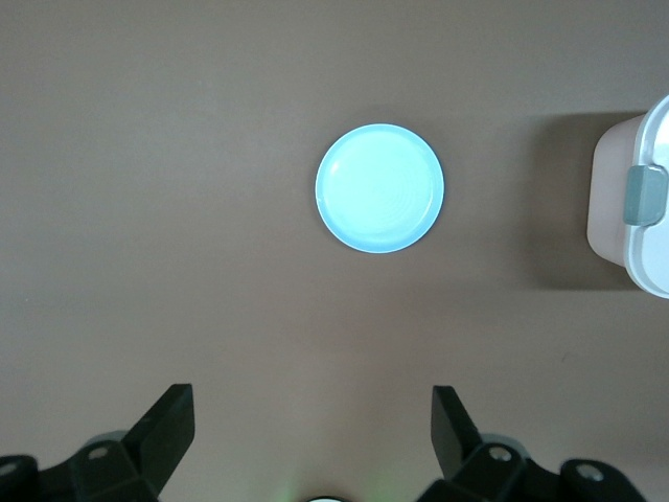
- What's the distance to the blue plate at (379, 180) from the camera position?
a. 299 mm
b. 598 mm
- b
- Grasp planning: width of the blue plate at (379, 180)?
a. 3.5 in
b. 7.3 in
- b
